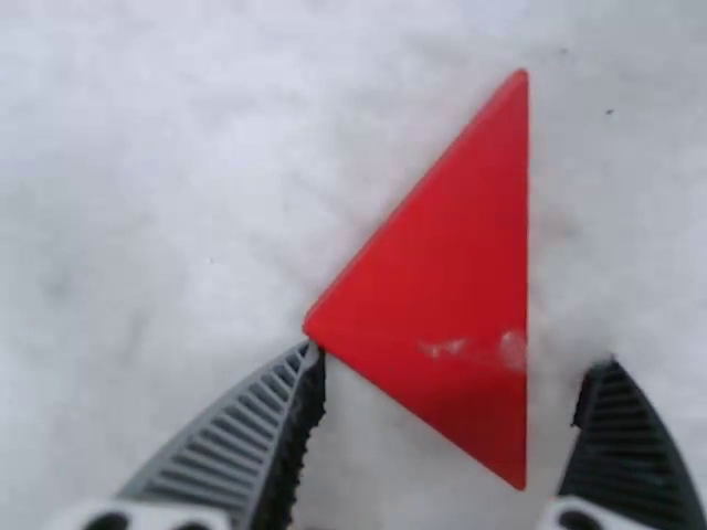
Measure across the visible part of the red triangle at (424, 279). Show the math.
True size ≈ 4.0 cm
Opposite edges: (337, 279), (526, 279)
Size in the image = 526 - 337 = 189 px
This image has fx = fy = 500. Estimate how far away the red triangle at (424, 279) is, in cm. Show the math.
Distance = focal length × true size / size in the image = 500 × 4.0 / 189 = 10.6 cm
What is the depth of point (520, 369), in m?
0.113
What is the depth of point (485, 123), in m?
0.096
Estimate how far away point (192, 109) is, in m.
0.102
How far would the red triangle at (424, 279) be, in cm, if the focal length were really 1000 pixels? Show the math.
Distance = focal length × true size / size in the image = 1000 × 4.0 / 189 = 21.2 cm
